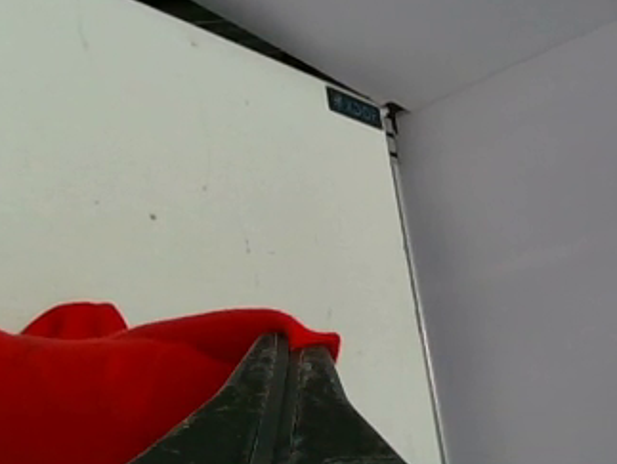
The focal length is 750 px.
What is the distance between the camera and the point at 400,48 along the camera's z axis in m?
0.911

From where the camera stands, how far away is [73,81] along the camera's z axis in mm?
645

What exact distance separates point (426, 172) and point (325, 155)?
0.672 feet

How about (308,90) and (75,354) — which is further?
(308,90)

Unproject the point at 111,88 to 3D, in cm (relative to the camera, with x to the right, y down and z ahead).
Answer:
(-17.4, -12.6, 67.3)

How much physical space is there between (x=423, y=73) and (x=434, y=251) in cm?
23.3

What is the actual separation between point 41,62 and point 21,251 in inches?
6.55

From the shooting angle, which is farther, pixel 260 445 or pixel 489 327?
pixel 489 327

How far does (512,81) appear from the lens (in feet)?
3.149

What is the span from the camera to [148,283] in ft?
2.096

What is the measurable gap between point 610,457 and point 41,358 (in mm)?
767

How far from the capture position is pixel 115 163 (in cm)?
65.2

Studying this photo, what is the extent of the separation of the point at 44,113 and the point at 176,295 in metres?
0.185

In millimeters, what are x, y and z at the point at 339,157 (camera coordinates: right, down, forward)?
(37, -88, 906)

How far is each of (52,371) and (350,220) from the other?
0.690 metres

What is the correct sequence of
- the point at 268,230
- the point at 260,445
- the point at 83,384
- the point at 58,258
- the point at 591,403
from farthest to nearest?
the point at 591,403 > the point at 268,230 > the point at 58,258 > the point at 83,384 > the point at 260,445

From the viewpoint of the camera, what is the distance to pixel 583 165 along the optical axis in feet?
2.897

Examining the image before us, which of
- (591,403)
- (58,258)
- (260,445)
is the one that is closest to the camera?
(260,445)

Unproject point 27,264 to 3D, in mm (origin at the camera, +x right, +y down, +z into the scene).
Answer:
(-210, 25, 563)

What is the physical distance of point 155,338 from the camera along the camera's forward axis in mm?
201

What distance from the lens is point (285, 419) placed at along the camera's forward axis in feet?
0.324

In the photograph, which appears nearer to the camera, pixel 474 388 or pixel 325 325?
pixel 325 325

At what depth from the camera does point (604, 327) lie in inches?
33.21
